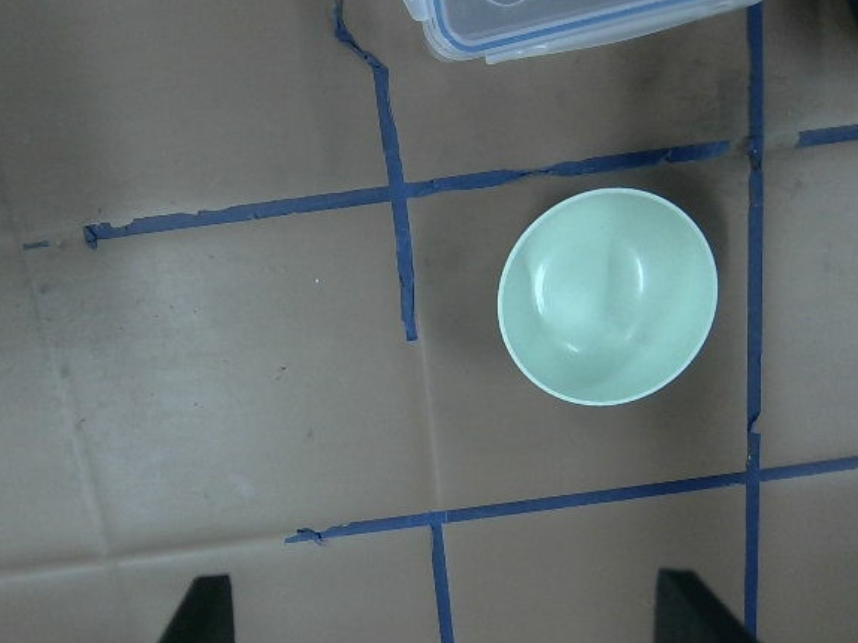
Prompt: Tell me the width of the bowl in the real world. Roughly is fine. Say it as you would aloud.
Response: One hundred thirty-three millimetres

